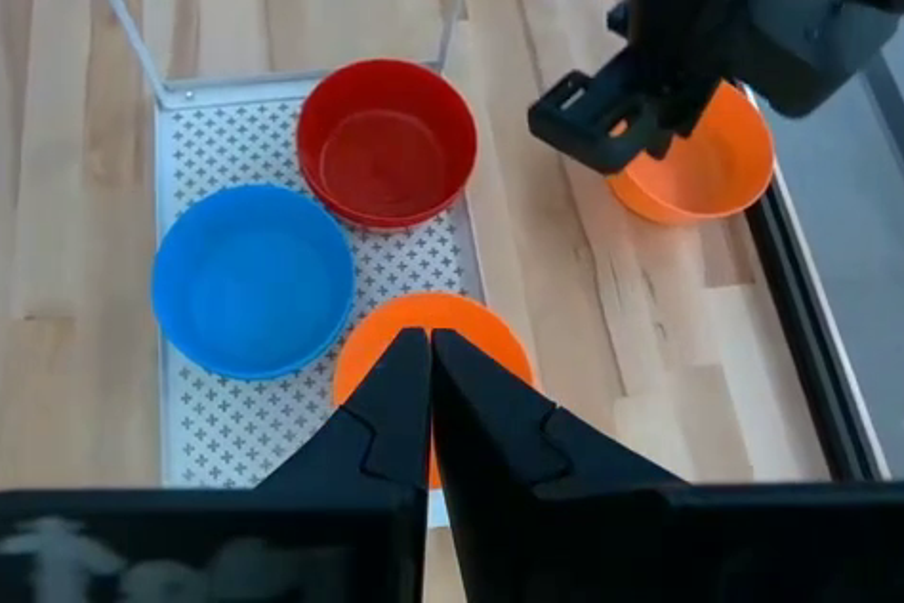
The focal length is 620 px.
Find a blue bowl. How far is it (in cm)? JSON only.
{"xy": [254, 260], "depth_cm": 41.9}
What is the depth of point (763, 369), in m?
0.43
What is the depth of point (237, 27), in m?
0.50
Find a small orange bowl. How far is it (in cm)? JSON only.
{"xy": [702, 184], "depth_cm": 47.4}
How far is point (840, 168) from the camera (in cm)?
150.6
